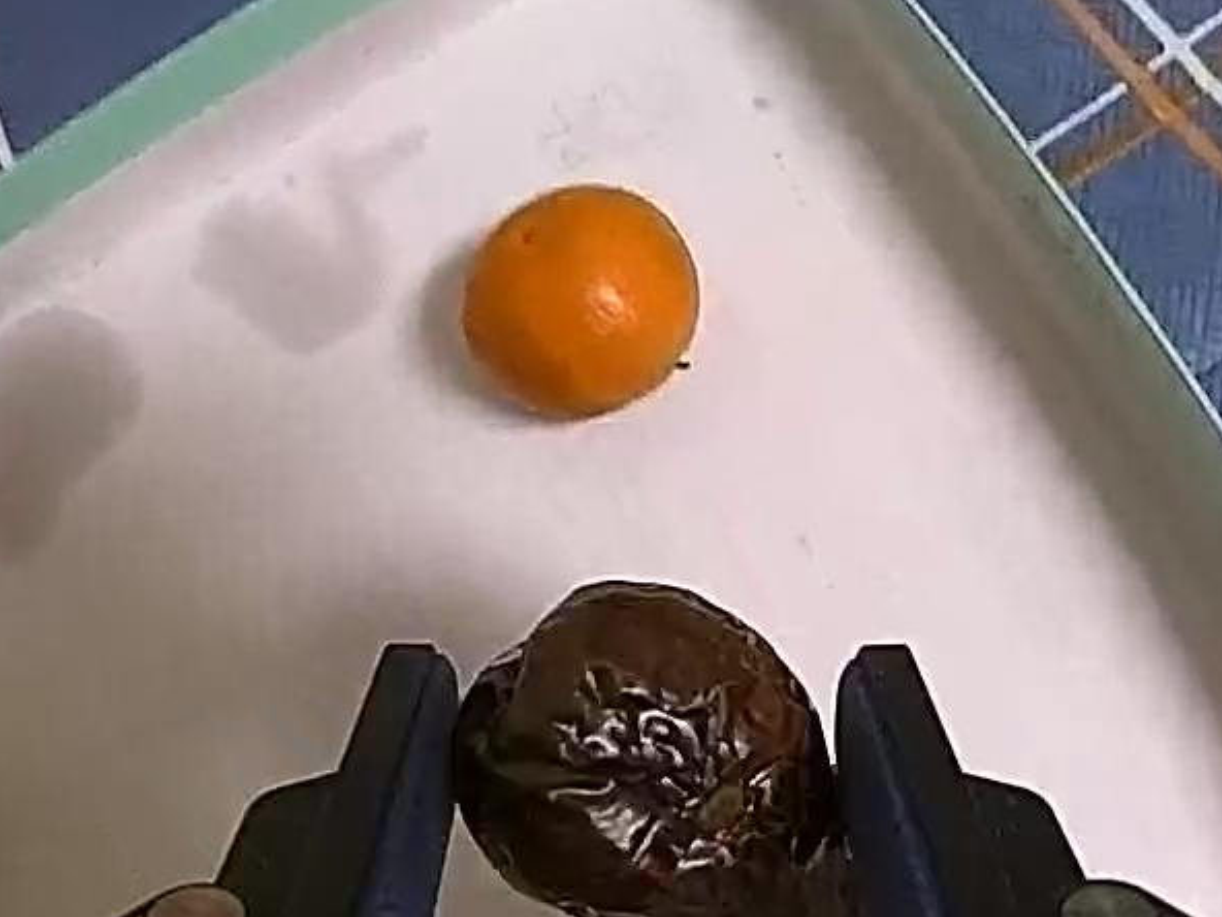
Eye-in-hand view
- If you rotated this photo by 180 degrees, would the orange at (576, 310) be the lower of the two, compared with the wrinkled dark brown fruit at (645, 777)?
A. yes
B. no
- A
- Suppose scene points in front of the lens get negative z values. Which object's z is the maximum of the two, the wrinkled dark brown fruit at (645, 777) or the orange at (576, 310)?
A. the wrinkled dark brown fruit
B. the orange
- A
